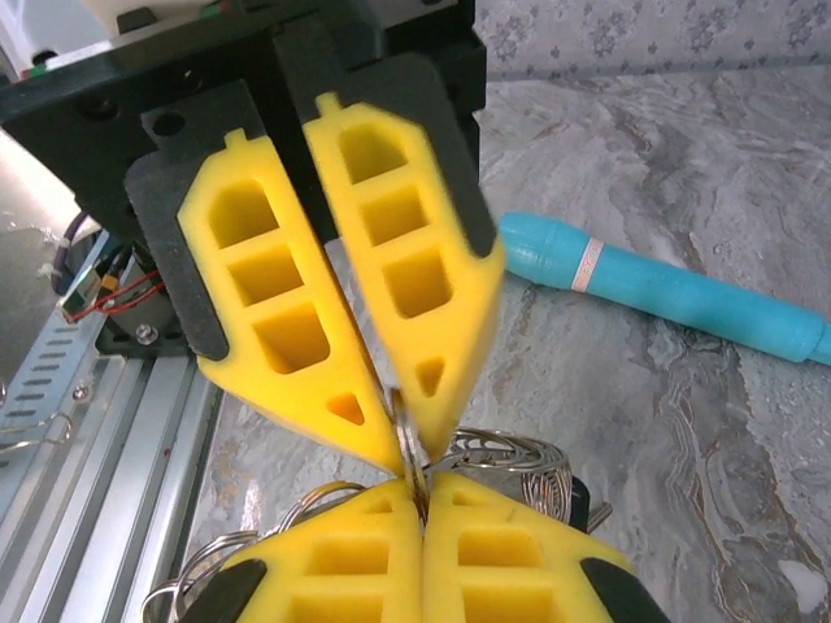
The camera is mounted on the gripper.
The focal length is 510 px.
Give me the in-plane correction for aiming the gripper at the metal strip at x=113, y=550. 6 inches left and 6 inches down, roughly.
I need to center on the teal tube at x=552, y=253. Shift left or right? Easy: right.
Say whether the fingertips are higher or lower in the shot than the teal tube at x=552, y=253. In the shot, the fingertips appear lower than the teal tube at x=552, y=253.
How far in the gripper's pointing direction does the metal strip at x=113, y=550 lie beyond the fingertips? Approx. 4 inches.
